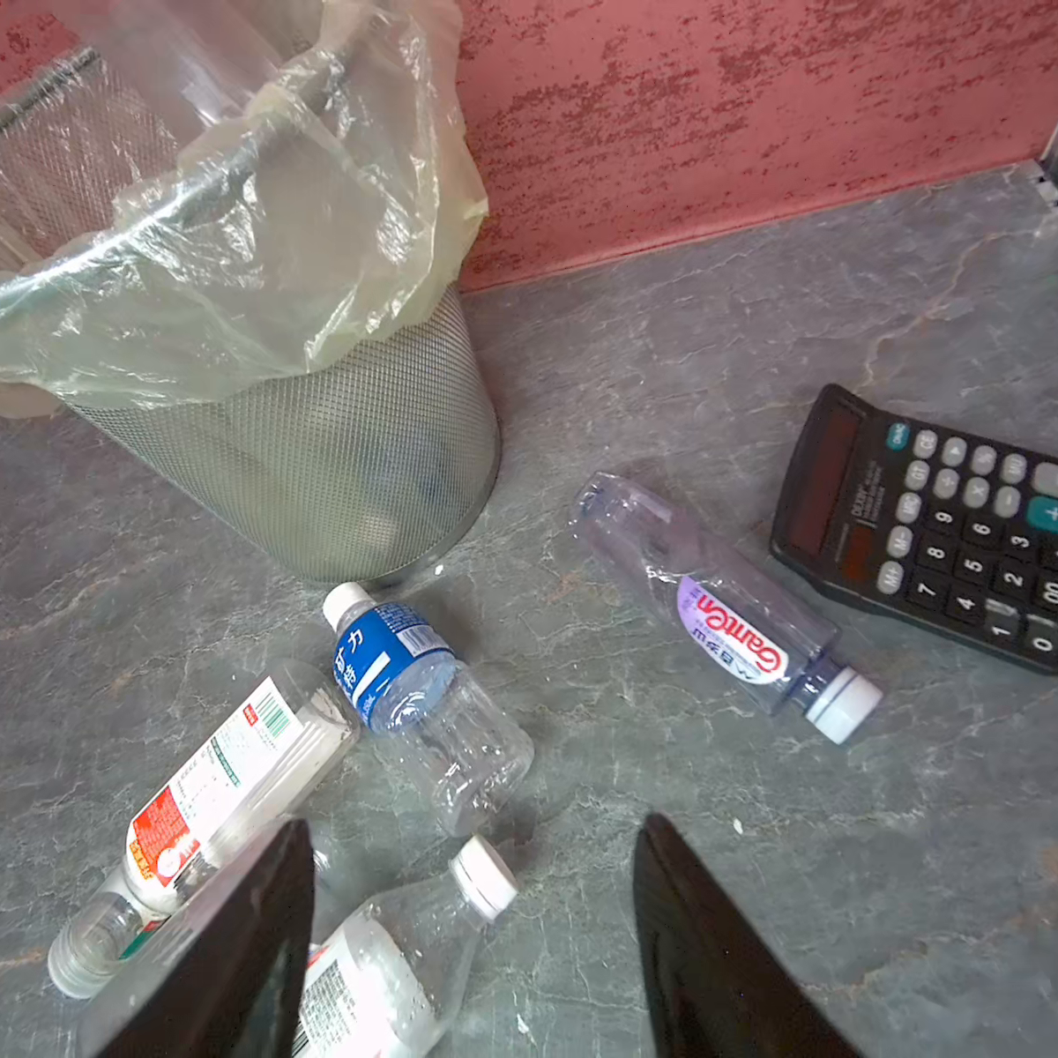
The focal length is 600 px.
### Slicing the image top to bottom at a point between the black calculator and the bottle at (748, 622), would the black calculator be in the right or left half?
right

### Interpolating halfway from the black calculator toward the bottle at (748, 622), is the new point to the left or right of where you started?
left

